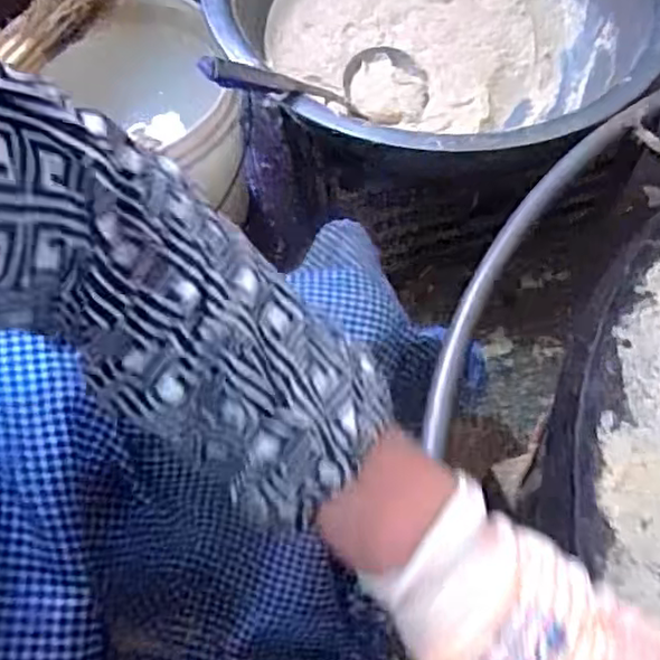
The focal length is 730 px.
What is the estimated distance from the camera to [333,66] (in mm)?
886

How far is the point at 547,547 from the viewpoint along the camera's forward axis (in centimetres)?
35.7

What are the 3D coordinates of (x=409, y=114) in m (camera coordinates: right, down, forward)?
(0.096, -0.258, 0.850)

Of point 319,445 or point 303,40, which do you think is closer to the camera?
point 319,445

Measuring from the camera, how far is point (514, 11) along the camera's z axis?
90.5 centimetres

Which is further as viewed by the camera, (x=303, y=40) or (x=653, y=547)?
(x=303, y=40)

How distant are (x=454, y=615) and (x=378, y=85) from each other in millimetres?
682

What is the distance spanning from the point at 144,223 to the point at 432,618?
0.686 feet

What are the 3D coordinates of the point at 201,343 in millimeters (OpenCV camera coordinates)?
(-50, 5, 299)

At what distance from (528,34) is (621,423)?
0.648 meters

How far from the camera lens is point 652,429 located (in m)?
0.411

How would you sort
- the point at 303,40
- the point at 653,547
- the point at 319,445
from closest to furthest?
the point at 319,445 → the point at 653,547 → the point at 303,40

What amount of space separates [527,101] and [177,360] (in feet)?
2.358

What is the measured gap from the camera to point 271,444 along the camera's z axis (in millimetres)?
312

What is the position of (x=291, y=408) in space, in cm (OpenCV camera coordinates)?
(-1.5, 3.2, 30.9)

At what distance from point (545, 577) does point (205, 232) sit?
221 millimetres

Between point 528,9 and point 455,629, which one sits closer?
point 455,629

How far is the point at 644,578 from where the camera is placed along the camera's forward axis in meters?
0.380

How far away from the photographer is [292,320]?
1.063ft

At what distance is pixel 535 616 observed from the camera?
330mm

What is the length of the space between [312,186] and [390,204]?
98mm

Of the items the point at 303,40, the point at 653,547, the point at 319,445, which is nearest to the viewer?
the point at 319,445

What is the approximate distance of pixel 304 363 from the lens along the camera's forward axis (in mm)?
320
